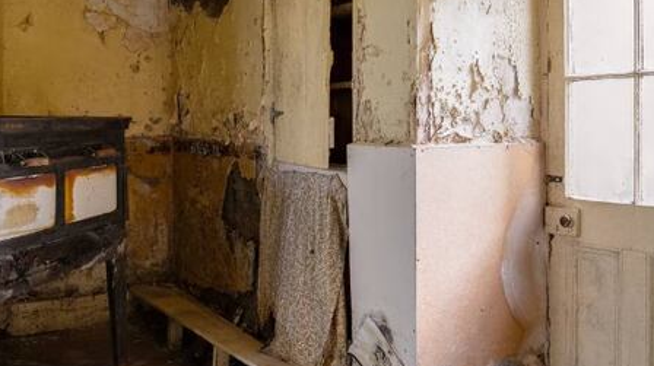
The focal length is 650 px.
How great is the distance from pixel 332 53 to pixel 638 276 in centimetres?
148

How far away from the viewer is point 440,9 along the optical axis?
2.29 meters

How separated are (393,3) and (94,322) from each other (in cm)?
265

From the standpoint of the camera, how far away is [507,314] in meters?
2.55

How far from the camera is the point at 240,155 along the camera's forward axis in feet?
11.1

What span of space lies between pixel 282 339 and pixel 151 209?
1556 mm

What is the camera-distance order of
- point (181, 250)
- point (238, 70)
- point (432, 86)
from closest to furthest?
point (432, 86), point (238, 70), point (181, 250)

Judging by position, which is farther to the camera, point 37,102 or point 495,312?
point 37,102

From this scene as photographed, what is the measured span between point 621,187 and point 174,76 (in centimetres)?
270

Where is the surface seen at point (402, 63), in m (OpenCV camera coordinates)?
(0.27, -0.43, 2.32)

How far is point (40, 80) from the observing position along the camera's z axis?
3694 mm

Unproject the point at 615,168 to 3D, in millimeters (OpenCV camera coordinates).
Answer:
(1093, -55, 2400)

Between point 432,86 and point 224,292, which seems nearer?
point 432,86

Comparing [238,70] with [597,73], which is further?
[238,70]

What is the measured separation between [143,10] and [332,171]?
1.97 meters

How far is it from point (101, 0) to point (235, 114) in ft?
3.82

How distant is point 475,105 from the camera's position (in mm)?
2422

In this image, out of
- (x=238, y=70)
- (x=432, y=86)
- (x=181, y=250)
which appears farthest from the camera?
(x=181, y=250)

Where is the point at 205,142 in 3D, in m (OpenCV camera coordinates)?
(-0.69, -0.23, 3.71)

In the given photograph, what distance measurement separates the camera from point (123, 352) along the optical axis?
123 inches

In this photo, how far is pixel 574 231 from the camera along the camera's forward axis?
2.52 meters

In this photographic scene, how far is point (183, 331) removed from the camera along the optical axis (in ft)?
11.7

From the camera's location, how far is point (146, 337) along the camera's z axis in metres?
3.67
